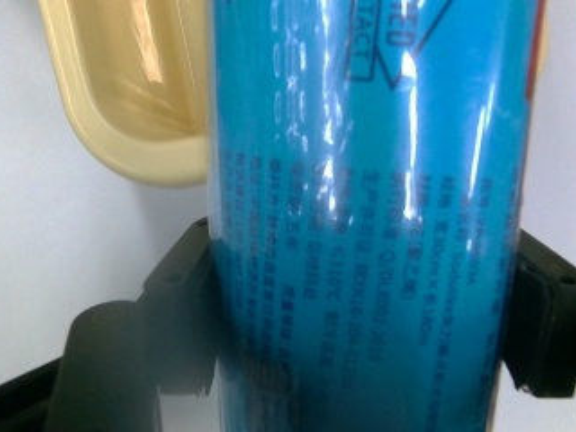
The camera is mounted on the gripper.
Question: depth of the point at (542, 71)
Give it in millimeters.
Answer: Approximately 290 mm.

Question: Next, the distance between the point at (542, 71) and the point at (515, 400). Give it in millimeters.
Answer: Approximately 276 mm.

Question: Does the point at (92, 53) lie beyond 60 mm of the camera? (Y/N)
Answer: Y.

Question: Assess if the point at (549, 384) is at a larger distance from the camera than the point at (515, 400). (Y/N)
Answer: N.

